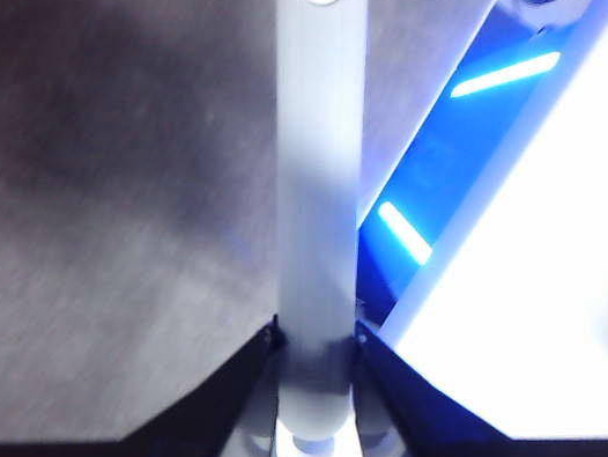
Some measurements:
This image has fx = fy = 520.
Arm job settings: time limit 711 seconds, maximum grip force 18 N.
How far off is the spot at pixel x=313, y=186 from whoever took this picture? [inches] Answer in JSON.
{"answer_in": 4.2}

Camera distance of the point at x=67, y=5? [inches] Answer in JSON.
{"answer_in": 6.8}

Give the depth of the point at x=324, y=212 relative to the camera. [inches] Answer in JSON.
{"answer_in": 4.2}

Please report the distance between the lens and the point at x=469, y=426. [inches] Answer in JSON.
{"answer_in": 3.2}

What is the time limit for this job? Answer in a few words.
711 seconds

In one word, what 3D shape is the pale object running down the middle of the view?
Cylinder

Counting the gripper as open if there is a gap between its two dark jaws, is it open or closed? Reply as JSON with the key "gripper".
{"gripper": "open"}

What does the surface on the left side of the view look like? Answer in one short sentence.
It is a plain, mottled grey surface.

